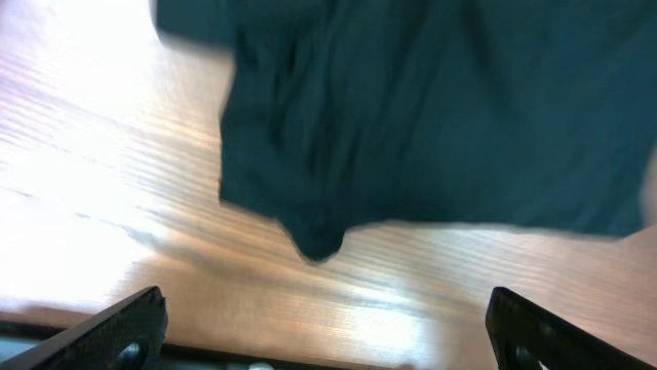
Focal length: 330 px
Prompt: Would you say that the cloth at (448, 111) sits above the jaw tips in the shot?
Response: yes

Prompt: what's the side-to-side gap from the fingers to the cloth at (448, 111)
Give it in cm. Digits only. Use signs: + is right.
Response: +11.3

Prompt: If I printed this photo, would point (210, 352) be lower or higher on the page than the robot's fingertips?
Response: lower

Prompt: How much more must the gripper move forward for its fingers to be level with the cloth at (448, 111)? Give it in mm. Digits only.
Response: 244

